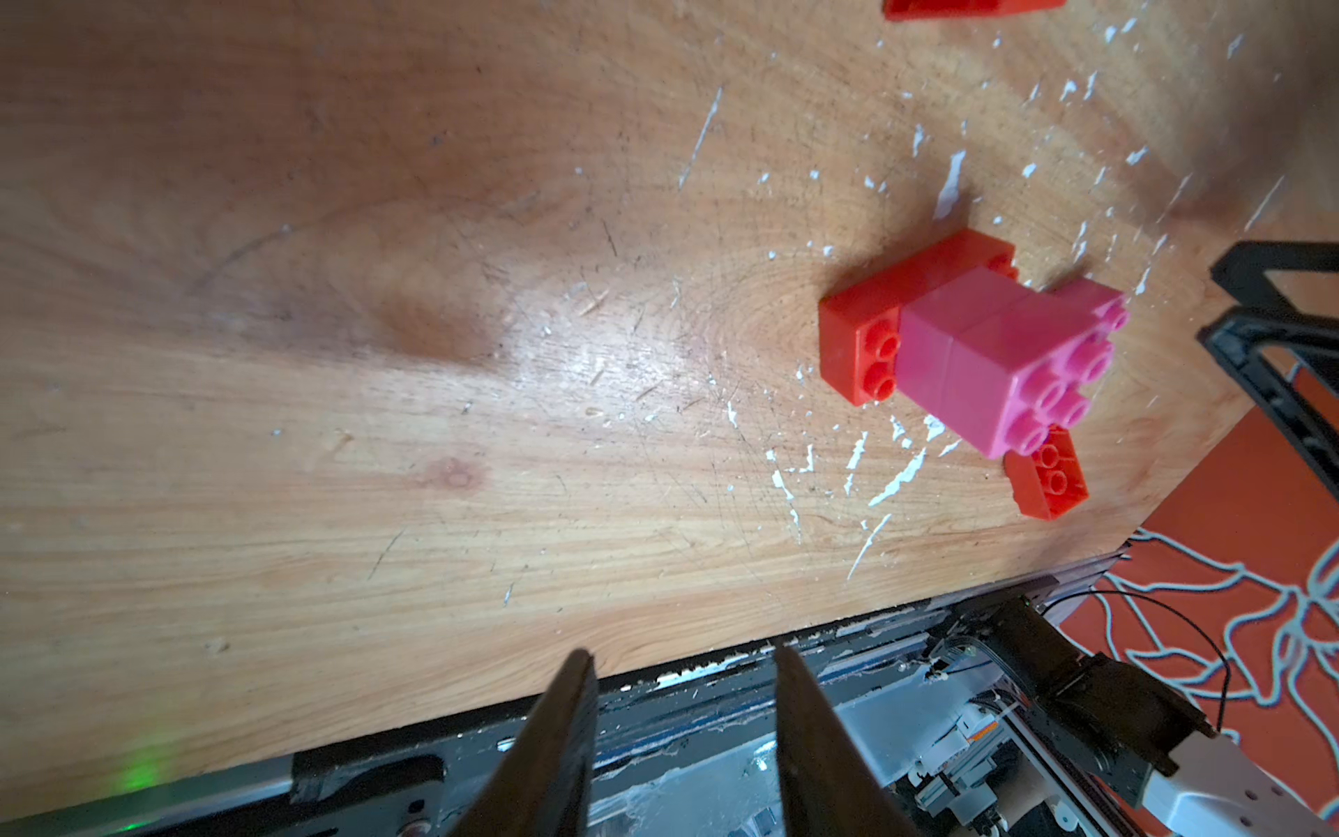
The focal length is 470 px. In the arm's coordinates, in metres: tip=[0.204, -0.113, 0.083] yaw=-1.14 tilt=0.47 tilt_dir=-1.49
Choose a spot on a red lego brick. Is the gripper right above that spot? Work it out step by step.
Red lego brick: pixel (1048, 483)
Spot straight below the gripper: (581, 457)
Offset right in the picture ≈ 0.253 m
Offset up in the picture ≈ -0.095 m
Picture right, in the arm's axes = (cos(yaw), sin(yaw)) = (cos(-1.14), sin(-1.14)) = (0.418, -0.909)
Picture up, in the arm's axes = (-sin(yaw), cos(yaw)) = (0.909, 0.418)
Move = offset right × picture right + offset up × picture up = 0.253 × (0.418, -0.909) + (-0.095) × (0.909, 0.418) = (0.019, -0.270) m
Target = tip + move = (0.204, -0.113) + (0.019, -0.270) = (0.223, -0.383) m
Length of the move = √(0.019² + (-0.270)²) = 0.271 m
Lined up (within 0.02 m)? 0.271 ≥ 0.02, so no
